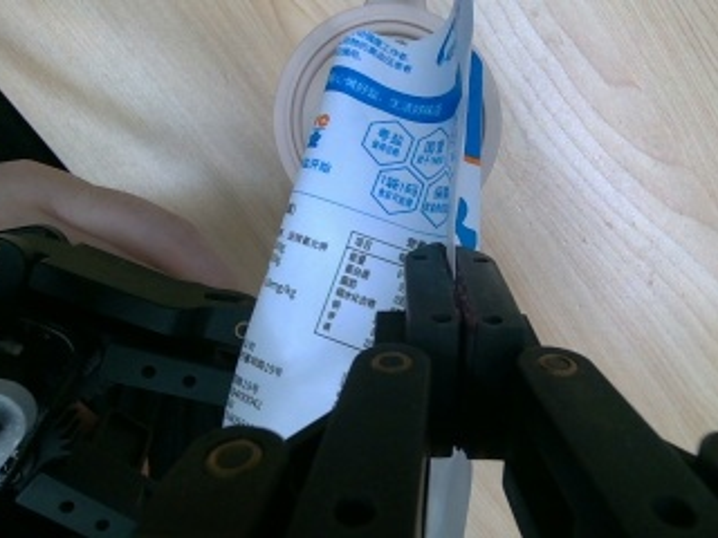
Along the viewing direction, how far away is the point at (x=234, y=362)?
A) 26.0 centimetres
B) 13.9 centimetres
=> B) 13.9 centimetres
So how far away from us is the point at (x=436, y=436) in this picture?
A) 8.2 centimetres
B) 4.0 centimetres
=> A) 8.2 centimetres
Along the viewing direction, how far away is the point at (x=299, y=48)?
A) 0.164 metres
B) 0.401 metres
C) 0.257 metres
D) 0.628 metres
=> A) 0.164 metres
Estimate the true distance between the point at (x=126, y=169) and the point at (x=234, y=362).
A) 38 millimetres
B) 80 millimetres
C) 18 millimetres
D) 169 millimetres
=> D) 169 millimetres
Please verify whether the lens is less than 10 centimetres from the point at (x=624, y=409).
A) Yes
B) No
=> A) Yes
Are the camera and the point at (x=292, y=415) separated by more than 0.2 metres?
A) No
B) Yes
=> A) No
